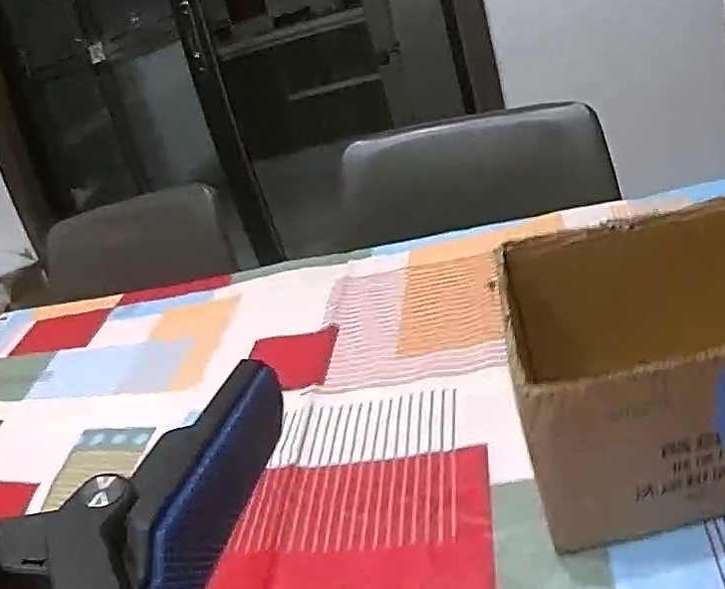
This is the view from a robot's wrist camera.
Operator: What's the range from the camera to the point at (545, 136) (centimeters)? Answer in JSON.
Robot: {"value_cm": 75.3}
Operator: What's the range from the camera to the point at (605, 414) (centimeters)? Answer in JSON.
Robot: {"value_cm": 27.2}
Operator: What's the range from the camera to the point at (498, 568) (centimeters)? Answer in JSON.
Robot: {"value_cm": 36.0}
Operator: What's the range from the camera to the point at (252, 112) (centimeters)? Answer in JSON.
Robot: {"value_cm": 357.0}
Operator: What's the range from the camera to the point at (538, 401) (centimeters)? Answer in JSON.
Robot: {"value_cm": 27.2}
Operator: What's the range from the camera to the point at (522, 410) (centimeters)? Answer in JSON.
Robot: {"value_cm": 28.1}
